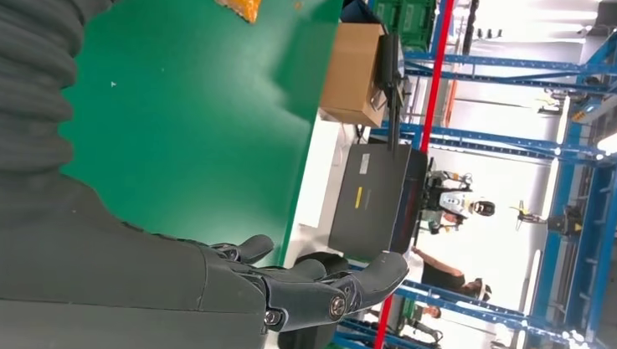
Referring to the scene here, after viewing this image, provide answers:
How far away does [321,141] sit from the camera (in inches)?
34.93

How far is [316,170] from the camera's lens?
0.885 metres

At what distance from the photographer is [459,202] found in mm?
3705

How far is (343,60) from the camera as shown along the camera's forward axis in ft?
2.831

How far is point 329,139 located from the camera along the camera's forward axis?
0.897 meters

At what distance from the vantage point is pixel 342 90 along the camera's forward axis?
862mm

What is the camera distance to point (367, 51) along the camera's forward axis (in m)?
0.841

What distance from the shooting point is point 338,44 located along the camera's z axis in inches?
34.23

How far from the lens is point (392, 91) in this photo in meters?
0.838

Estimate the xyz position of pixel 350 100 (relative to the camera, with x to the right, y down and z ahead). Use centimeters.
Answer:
(10.0, -17.5, 85.6)
